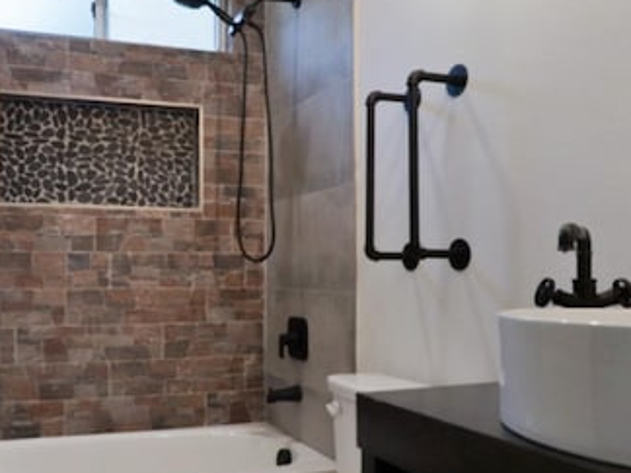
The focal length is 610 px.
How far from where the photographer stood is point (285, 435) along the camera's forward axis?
2.60 meters

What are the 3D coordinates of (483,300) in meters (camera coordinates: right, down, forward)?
(0.41, 0.17, 1.64)

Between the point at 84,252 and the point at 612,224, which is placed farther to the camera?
the point at 84,252

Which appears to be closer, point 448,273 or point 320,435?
point 448,273

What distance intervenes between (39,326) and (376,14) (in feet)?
5.75

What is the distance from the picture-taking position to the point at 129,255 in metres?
2.55

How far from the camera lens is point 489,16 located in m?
1.66

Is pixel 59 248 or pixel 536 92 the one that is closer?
pixel 536 92

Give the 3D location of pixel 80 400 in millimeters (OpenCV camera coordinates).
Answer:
(-999, 699, 2431)

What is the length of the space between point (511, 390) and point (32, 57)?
7.52 ft

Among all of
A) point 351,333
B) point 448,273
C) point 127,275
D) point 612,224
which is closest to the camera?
point 612,224

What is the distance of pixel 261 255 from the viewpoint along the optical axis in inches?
111

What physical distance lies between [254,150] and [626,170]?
176cm

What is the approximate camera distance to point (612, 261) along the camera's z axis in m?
1.34

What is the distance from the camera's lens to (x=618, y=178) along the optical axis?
4.42 ft

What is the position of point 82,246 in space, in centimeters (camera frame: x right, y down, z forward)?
(-100, 4, 247)

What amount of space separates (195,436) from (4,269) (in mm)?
1081

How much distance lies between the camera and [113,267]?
2521 mm

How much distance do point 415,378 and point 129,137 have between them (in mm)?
1587

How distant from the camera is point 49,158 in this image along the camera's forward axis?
2.44 m

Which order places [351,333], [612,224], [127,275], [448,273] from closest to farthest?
[612,224] < [448,273] < [351,333] < [127,275]

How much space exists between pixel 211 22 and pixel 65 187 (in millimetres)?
1071

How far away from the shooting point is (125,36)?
2.67m
